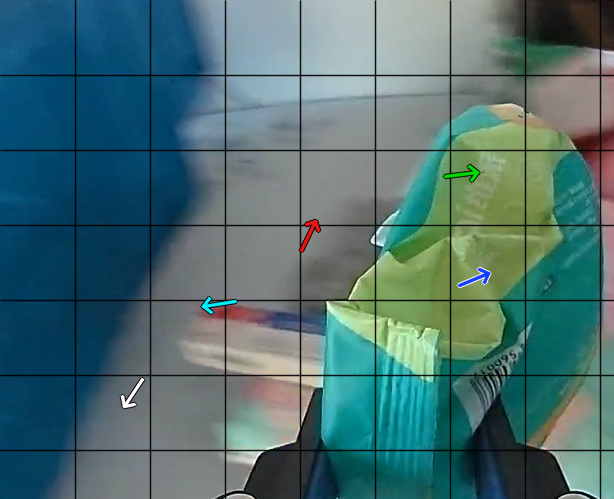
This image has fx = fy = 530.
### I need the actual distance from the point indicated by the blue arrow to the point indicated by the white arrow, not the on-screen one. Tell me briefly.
~38 centimetres

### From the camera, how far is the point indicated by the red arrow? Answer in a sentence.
Its depth is about 51 centimetres.

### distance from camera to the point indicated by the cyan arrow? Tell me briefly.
About 47 centimetres.

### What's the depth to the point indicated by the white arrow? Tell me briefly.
Approximately 40 centimetres.

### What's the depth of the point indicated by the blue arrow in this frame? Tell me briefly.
Depth: 9 centimetres.

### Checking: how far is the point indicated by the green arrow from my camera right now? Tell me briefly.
10 centimetres or so.

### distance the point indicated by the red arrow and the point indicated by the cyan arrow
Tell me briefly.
Straight line: 14 centimetres.

